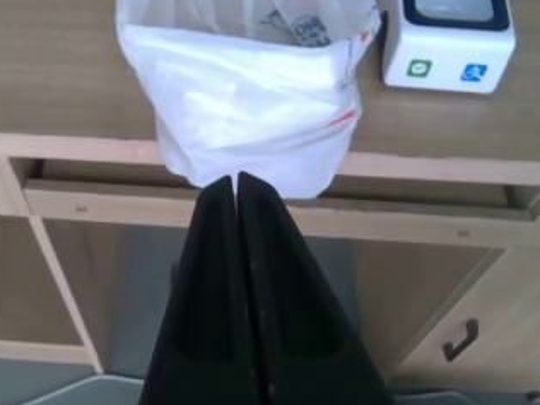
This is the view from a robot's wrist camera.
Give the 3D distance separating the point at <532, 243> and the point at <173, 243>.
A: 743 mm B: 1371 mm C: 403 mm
A
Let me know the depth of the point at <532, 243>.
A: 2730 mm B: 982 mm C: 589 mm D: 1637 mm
C
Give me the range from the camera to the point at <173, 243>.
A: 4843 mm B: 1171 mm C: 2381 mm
B
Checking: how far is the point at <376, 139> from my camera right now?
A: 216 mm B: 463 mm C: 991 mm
B
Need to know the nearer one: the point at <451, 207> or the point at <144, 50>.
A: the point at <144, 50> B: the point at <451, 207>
A
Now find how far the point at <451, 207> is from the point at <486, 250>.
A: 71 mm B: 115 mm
B
